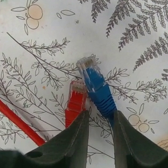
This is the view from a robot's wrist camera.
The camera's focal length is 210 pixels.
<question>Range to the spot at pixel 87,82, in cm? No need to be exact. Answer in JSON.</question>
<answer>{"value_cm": 14}</answer>
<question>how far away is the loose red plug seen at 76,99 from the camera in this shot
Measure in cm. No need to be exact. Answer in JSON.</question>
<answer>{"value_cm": 15}</answer>
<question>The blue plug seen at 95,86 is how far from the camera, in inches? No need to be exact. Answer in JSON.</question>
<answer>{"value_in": 5}</answer>
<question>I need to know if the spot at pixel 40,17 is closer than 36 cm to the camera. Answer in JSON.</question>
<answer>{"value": true}</answer>
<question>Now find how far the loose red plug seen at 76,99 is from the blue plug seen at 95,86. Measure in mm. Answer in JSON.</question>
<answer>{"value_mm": 18}</answer>
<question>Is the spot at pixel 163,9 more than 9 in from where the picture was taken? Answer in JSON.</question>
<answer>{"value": false}</answer>
